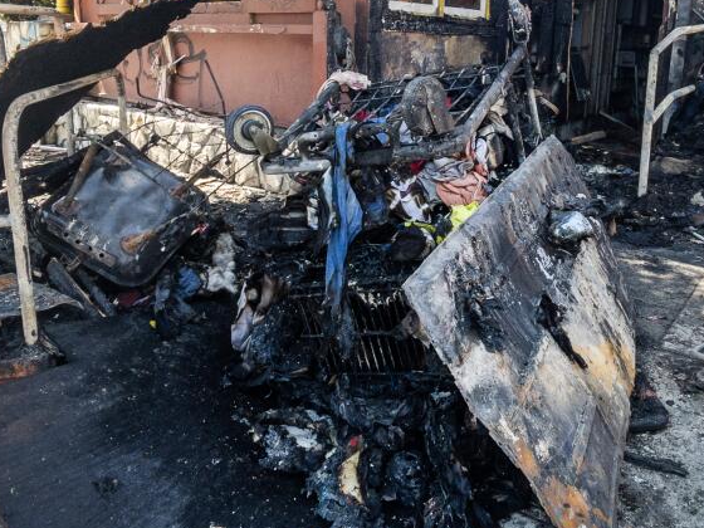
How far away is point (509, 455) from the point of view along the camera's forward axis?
71.7 inches

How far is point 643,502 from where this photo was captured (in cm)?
236

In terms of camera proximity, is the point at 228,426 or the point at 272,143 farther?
the point at 272,143

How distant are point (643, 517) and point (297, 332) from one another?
169 centimetres

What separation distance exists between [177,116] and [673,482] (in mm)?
6050

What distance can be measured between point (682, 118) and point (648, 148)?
145 cm

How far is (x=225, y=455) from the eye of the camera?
9.00 ft

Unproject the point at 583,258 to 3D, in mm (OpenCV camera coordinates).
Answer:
(1175, -51, 2911)

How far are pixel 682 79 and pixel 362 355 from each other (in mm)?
5538

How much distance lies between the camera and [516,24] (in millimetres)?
6339

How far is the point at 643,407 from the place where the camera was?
2795mm

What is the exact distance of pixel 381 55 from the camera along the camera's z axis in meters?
5.59

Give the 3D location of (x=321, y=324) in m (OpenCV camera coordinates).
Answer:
(-0.13, 0.26, 3.06)

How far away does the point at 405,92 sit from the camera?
3337 mm

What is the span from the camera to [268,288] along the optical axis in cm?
331

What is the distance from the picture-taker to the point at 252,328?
129 inches

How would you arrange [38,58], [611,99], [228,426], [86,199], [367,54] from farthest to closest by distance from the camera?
[611,99] > [367,54] > [86,199] > [228,426] > [38,58]

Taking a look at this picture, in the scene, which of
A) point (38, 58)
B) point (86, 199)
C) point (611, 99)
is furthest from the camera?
point (611, 99)

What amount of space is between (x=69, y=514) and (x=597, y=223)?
8.61ft

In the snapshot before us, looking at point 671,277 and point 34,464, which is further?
point 671,277

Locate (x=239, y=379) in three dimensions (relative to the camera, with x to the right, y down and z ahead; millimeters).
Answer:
(-532, 518, 3138)

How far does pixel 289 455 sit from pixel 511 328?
1.10 meters

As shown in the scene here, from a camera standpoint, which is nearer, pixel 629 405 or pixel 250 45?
pixel 629 405
